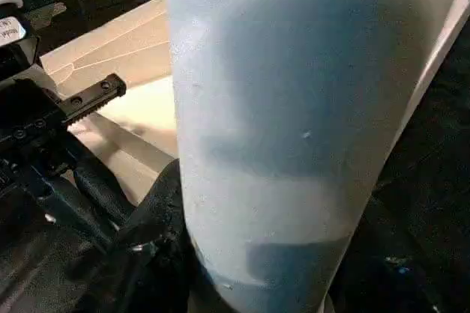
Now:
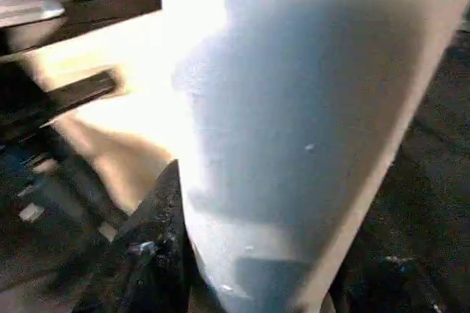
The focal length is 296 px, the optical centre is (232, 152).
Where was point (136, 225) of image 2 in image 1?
on the gripper
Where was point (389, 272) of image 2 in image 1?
on the gripper
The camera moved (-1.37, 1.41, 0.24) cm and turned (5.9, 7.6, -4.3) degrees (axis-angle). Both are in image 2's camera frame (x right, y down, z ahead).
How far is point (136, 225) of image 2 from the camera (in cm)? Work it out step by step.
Same point in image 1: it moves with the camera, so can't triangulate
Depth ≈ 6.9 cm
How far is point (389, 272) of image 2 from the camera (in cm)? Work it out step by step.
Same point in image 1: it moves with the camera, so can't triangulate
Depth ≈ 6.2 cm
